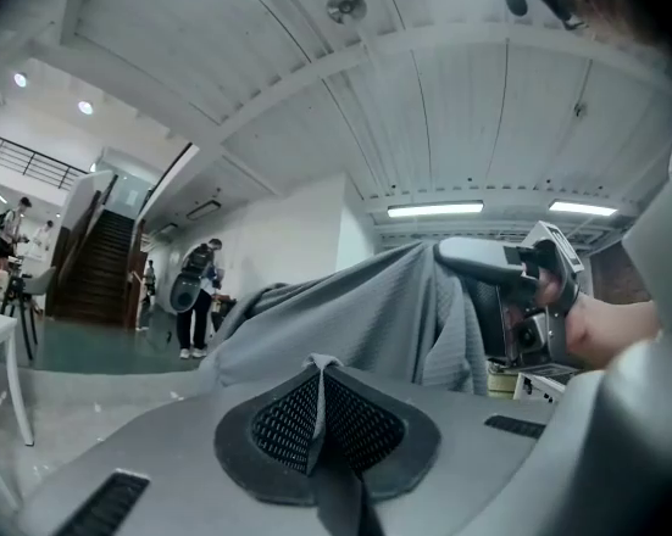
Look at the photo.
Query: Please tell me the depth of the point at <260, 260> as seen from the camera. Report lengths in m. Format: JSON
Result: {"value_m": 2.56}
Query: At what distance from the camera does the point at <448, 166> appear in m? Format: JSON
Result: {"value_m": 1.93}
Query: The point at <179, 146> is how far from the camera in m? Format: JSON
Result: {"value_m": 3.58}
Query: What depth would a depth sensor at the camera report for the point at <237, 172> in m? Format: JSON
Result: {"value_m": 2.33}
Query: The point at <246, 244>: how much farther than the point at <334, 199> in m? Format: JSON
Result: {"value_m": 0.55}
